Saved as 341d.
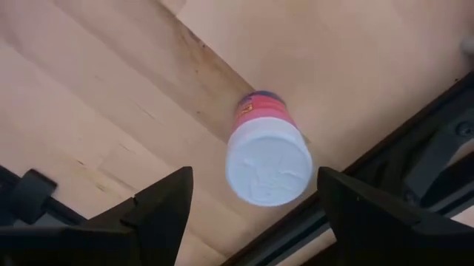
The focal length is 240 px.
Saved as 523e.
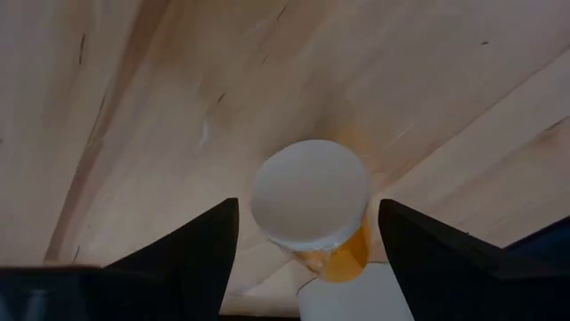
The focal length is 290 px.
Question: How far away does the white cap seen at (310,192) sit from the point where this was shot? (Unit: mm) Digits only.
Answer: 103

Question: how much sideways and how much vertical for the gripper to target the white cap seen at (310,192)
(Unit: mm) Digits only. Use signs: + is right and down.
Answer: [-2, -11]

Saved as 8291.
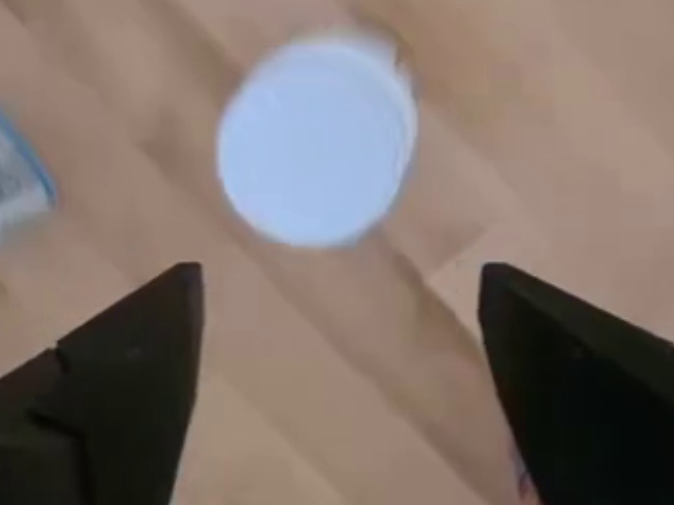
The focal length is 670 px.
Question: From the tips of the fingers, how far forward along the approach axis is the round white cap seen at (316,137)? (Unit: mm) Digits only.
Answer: 43

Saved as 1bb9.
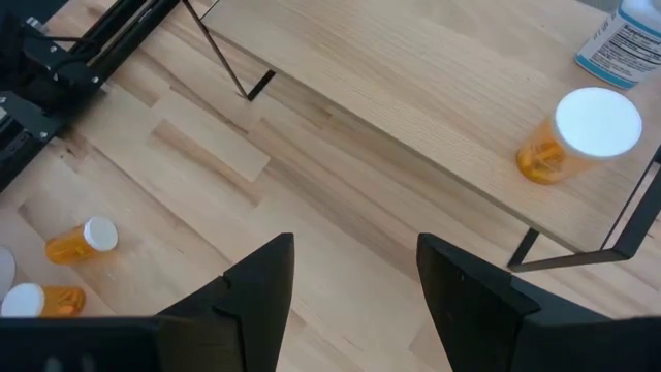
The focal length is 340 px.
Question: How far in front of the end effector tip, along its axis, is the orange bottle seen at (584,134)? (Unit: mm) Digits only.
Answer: 97

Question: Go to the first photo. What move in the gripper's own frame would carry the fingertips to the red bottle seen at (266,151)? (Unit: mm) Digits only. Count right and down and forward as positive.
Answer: [2, -15, -6]

